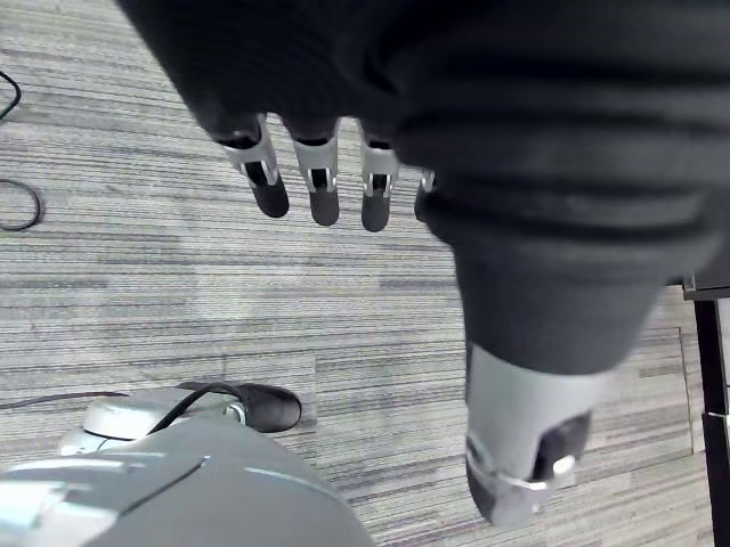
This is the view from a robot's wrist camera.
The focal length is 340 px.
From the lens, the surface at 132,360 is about 49.3 centimetres away.
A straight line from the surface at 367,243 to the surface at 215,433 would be 44.4 centimetres long.
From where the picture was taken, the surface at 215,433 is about 19.4 centimetres away.
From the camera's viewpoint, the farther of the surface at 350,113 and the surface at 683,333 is the surface at 683,333.
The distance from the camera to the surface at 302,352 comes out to 55.5 centimetres.
